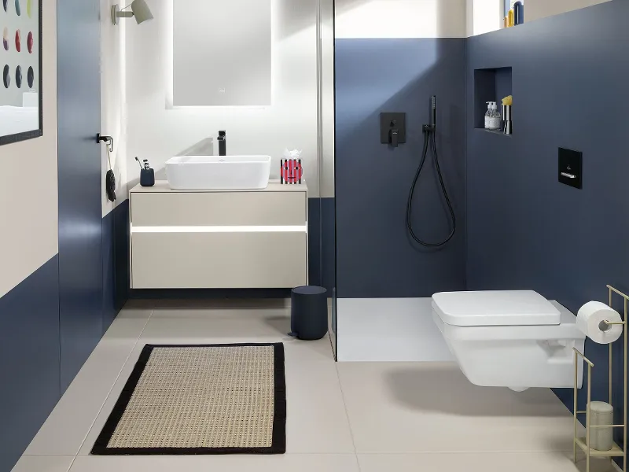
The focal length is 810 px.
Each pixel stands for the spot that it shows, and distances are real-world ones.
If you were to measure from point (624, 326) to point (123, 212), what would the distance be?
322 centimetres

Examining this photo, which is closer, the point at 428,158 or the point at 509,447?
the point at 509,447

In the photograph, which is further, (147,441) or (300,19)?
(300,19)

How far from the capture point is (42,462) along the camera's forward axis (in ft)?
9.55

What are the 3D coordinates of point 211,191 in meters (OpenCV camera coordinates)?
(-0.61, -0.26, 4.80)

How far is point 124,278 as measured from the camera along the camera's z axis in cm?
509

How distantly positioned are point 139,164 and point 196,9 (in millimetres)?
1033

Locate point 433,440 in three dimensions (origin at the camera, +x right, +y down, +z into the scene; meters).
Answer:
(0.45, 0.78, 3.10)

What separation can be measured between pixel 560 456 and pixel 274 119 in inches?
116

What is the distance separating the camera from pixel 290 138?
5.21 m

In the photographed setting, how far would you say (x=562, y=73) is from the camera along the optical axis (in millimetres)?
3328

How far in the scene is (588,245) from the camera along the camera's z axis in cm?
306

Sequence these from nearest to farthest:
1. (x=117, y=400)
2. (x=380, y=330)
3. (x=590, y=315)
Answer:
(x=590, y=315), (x=117, y=400), (x=380, y=330)

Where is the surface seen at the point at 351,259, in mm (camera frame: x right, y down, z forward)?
(244, 156, 5305)

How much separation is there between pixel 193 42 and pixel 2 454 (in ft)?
10.1

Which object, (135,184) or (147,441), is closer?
(147,441)

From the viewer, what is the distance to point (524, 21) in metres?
3.89

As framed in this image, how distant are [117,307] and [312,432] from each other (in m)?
2.13

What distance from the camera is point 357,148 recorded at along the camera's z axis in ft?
17.1

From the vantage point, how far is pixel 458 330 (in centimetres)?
312

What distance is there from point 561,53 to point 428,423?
1.60m

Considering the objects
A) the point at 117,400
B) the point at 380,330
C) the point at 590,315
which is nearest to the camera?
the point at 590,315

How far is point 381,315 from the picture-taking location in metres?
4.98
